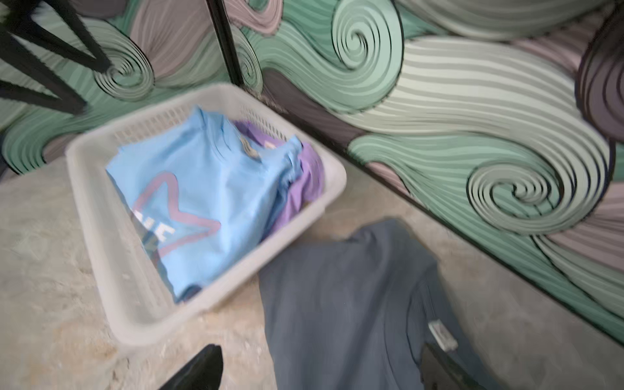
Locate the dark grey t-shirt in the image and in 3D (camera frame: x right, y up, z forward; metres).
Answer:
[344, 304], at (0.037, -0.124, 0.263)

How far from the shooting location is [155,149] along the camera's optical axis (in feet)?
1.115

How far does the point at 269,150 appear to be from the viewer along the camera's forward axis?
362 mm

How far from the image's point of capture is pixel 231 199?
0.960 ft

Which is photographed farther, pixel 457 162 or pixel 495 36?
pixel 457 162

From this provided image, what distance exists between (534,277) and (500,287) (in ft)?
0.308

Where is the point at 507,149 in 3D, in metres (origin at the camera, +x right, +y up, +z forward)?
(0.249, 0.053, 0.282)

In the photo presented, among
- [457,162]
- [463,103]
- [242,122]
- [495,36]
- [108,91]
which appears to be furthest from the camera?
[108,91]

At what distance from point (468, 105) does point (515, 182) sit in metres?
0.116

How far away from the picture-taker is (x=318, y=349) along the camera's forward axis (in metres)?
0.242

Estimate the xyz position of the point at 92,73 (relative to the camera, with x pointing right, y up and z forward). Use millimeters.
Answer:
(-493, 249, 485)

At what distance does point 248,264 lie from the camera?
235mm

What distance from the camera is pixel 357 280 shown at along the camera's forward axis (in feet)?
0.908

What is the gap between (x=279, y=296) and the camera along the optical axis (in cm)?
27.5

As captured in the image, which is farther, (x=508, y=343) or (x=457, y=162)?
(x=457, y=162)

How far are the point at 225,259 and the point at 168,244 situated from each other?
85mm

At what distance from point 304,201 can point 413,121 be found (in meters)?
0.216

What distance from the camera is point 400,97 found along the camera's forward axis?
0.348m
